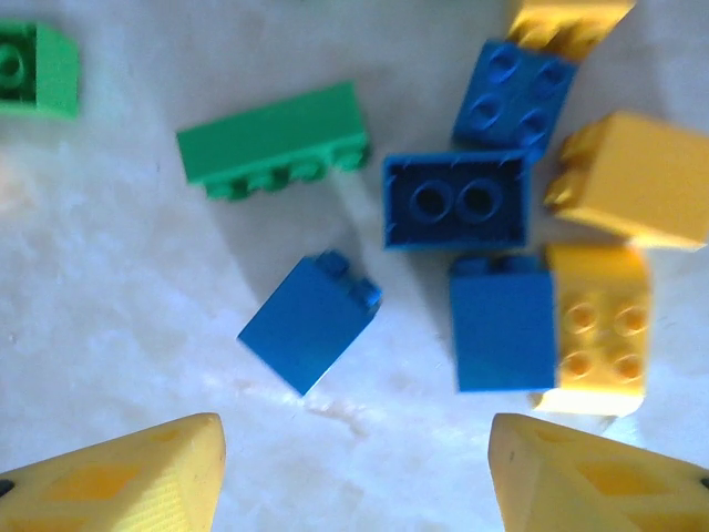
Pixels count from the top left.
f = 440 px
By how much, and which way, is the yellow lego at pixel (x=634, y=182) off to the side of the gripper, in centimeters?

8 cm right.

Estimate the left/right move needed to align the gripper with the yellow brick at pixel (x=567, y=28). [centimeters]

7 cm right.

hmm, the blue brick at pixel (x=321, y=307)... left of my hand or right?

Left.

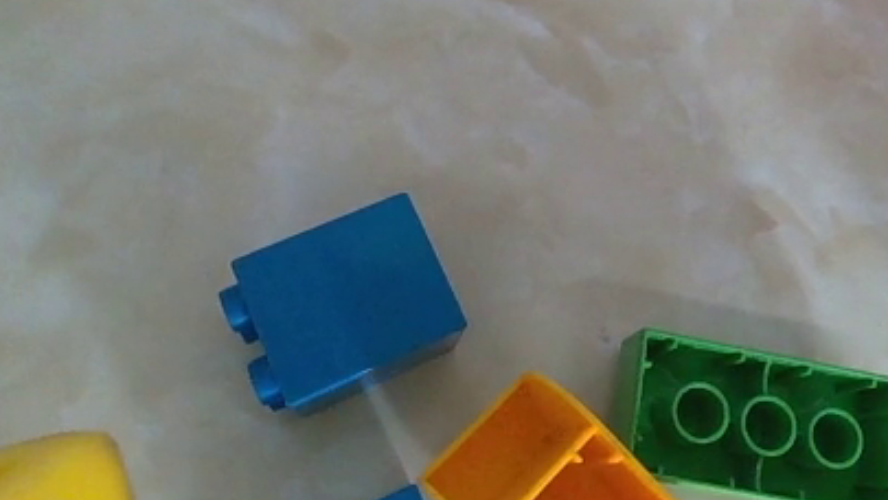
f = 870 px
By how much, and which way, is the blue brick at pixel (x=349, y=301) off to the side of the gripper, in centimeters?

4 cm left.

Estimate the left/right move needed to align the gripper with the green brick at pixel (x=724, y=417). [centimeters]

4 cm right.

